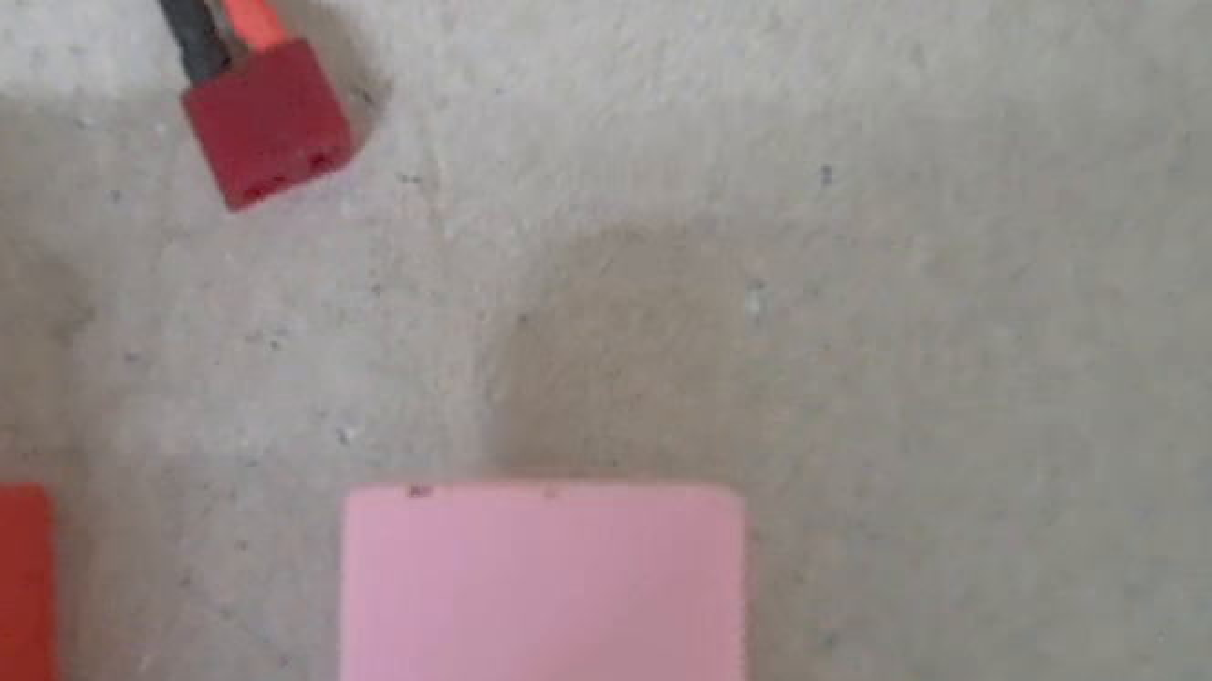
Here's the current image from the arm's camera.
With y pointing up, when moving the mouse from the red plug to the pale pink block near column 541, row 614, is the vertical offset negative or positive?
negative

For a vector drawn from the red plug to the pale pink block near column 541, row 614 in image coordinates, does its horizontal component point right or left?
right

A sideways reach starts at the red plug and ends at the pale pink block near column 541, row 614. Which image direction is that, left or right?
right

